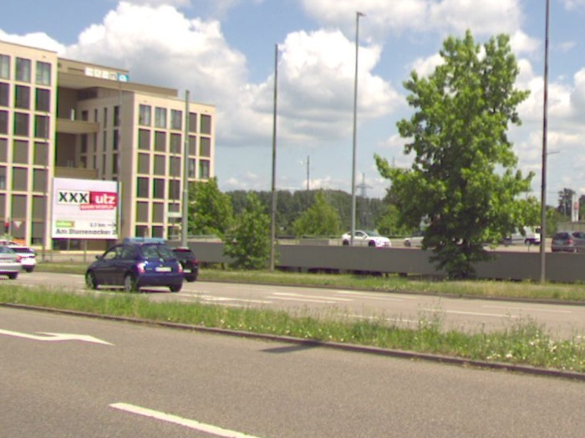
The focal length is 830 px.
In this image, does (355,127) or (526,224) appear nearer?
(526,224)

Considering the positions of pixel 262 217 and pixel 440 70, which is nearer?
pixel 440 70

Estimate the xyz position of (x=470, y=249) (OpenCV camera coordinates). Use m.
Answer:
(7.35, 1.24, 33.58)

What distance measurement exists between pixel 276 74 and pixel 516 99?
13.9 meters

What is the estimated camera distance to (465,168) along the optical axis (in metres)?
33.5

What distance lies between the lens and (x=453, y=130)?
3171cm

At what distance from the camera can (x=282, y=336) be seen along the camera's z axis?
11.6 meters

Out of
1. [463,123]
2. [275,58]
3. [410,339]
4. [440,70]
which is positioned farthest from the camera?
[275,58]

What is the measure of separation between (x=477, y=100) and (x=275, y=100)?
46.0 ft

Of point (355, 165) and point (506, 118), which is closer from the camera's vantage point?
point (506, 118)

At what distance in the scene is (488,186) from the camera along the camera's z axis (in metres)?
31.2

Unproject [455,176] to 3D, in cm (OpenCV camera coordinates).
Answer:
(665, -168, 3322)

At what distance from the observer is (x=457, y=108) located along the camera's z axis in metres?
31.8

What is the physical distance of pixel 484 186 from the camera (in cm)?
3142

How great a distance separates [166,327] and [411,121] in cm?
2309

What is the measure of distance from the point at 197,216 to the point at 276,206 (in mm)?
35498

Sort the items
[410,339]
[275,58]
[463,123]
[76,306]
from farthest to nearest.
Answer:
[275,58]
[463,123]
[76,306]
[410,339]

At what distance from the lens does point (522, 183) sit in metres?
34.2

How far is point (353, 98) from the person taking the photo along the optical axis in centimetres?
4679

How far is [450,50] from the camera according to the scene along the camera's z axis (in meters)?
34.3

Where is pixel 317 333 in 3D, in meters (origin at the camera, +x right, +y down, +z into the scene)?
(0.38, 1.50, 11.41)

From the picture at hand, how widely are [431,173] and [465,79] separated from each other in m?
4.17

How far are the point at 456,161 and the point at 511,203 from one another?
124 inches
